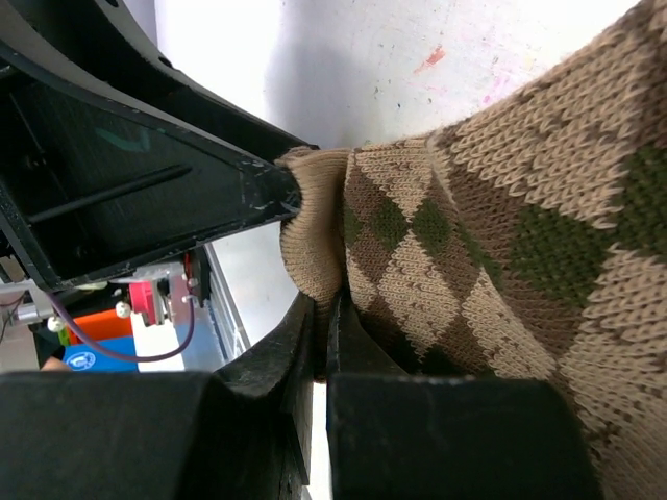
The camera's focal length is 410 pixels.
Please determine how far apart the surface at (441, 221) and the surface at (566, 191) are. ~3 cm
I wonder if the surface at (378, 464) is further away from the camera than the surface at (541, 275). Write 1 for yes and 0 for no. 0
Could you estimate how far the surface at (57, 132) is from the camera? ~12 cm
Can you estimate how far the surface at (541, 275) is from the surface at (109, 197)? ~12 cm
